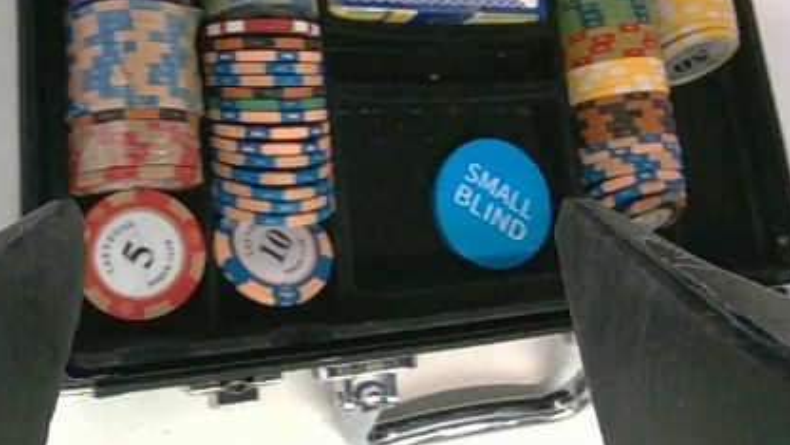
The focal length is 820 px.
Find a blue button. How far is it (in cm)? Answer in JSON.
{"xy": [490, 194], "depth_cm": 30.9}
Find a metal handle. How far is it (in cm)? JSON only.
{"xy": [384, 426], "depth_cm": 28.3}
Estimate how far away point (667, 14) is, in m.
0.332
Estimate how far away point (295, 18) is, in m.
0.264
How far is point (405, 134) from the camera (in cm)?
31.1
